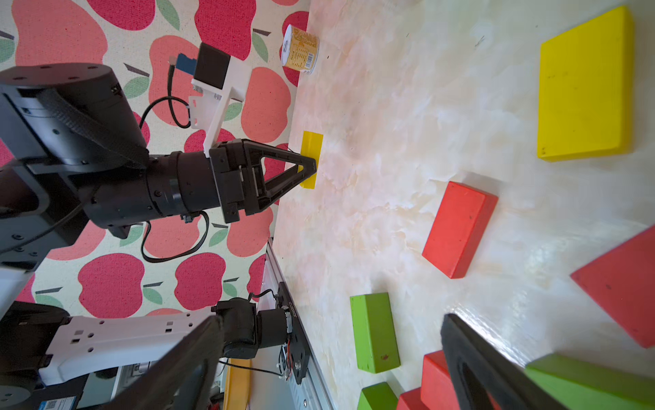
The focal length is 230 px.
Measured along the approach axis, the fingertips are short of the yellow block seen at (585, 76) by 6.3 centimeters.
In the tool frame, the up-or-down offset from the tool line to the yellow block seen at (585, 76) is 8.8 centimeters up.
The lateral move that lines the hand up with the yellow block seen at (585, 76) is 12.5 centimeters right.
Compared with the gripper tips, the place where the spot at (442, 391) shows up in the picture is lower.
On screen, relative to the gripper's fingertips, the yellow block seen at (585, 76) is higher.
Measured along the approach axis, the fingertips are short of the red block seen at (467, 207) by 7.6 centimeters.
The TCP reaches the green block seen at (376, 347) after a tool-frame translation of 4.2 centimeters right, 12.0 centimeters down and 6.8 centimeters forward.
